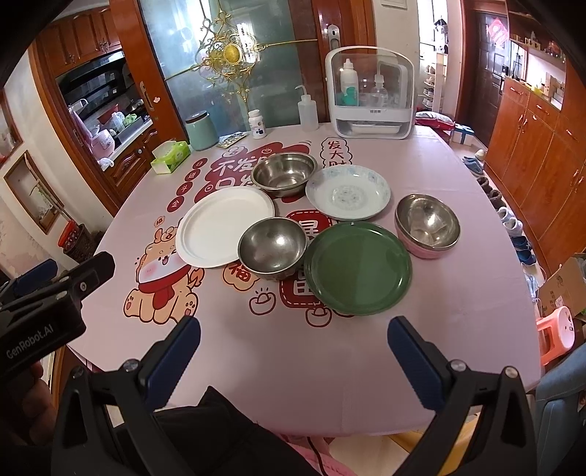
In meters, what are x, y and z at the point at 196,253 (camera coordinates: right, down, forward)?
(-0.203, 0.003, 0.432)

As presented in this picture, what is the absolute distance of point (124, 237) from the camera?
520 mm

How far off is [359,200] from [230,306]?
0.328m

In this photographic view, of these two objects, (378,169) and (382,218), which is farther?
(378,169)

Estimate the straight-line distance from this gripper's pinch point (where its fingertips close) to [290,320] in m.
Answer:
0.211

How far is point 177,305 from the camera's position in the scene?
370 mm

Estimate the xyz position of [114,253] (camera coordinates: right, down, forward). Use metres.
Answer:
(-0.513, 0.004, 0.490)

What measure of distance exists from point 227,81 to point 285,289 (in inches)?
30.67

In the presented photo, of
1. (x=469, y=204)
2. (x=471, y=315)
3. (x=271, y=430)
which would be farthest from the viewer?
(x=469, y=204)

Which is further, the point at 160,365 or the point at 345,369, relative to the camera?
the point at 345,369

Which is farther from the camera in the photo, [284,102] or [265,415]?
[284,102]

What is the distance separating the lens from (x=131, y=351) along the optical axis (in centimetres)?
32.1

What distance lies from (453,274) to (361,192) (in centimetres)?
25.9

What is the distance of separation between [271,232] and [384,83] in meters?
0.557

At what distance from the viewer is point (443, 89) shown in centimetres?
199.5

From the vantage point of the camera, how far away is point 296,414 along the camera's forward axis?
245 mm

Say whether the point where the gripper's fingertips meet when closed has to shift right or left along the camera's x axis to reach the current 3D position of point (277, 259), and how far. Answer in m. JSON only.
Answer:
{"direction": "left", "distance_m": 0.029}

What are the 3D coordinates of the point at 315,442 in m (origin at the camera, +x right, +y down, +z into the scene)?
(0.029, 0.262, 0.225)

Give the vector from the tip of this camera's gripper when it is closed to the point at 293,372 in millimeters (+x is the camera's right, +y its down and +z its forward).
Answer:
(-2, 132, 153)

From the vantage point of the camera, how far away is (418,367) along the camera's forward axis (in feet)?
0.254

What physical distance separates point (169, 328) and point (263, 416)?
226 mm

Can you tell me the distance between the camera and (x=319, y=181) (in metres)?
0.483

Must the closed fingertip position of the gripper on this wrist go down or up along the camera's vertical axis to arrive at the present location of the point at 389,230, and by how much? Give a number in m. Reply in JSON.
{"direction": "up", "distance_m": 0.078}

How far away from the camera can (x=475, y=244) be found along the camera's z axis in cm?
34.5

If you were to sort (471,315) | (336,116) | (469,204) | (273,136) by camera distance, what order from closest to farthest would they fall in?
(471,315), (469,204), (336,116), (273,136)

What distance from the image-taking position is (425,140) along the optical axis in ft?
1.913

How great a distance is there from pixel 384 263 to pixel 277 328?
201 mm
